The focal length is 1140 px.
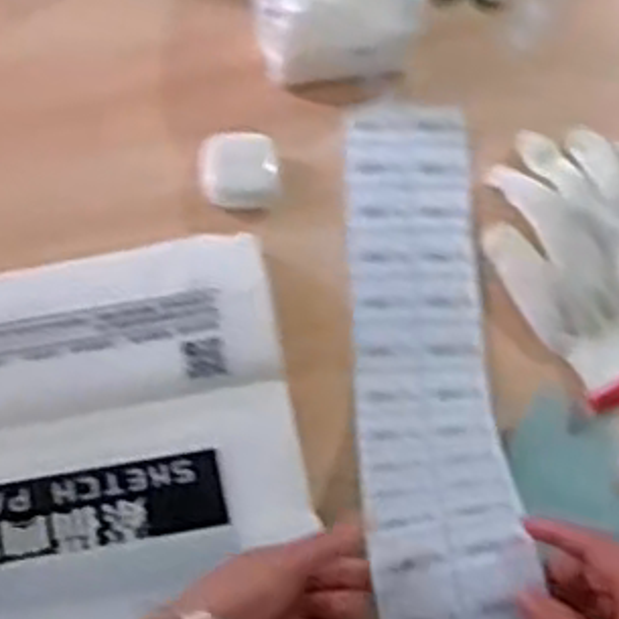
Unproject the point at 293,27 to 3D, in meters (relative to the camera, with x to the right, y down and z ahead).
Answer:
(-0.011, -0.171, 0.725)

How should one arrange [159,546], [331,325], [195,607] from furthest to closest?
[331,325] > [159,546] > [195,607]

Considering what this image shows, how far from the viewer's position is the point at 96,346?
26.28 inches

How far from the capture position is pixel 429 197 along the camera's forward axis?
2.443ft

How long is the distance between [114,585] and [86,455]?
0.079m

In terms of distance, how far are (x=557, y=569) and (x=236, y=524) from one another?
18.7 cm

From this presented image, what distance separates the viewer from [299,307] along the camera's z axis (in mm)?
711

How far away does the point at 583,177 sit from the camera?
29.06 inches

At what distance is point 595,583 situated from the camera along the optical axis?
0.526 metres

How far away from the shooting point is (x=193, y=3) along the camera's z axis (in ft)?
2.648

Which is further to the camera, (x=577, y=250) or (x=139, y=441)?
(x=577, y=250)

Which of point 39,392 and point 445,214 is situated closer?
point 39,392

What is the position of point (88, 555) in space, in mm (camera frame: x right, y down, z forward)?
(-125, 138, 623)

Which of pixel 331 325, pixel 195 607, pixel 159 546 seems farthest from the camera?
pixel 331 325

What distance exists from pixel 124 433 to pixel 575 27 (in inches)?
17.01

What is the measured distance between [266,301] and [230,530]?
0.141m

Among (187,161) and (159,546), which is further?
(187,161)

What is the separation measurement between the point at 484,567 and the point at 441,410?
14.6cm

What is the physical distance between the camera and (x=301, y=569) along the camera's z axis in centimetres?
51.9

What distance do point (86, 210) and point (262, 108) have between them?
0.133 m

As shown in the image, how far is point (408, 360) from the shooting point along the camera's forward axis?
703 millimetres

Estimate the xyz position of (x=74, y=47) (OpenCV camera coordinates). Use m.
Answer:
(-0.156, -0.171, 0.770)

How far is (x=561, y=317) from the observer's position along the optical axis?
71.5 cm
